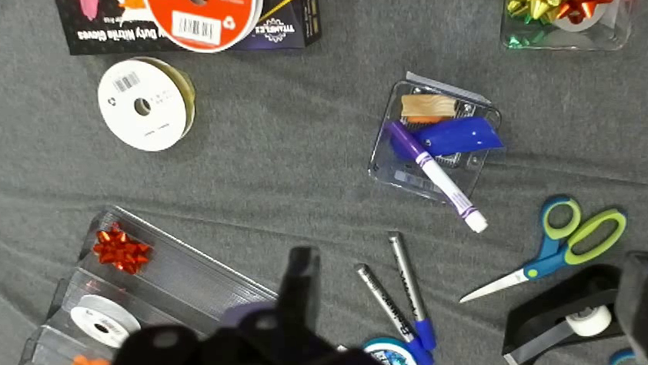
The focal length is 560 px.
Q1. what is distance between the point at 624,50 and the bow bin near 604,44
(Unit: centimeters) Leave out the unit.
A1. 2.1

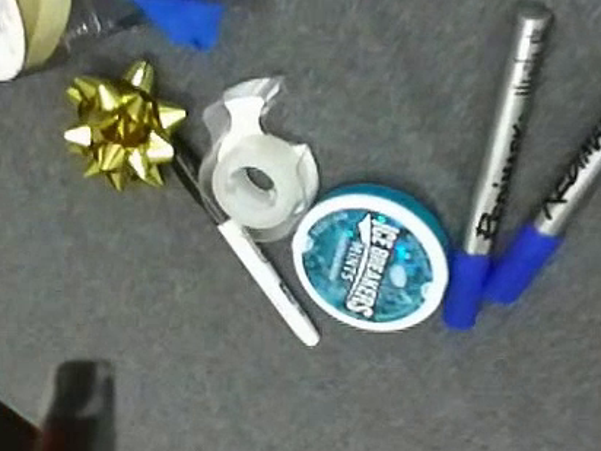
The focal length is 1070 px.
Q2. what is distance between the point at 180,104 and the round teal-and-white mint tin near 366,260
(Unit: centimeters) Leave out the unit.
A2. 12.5

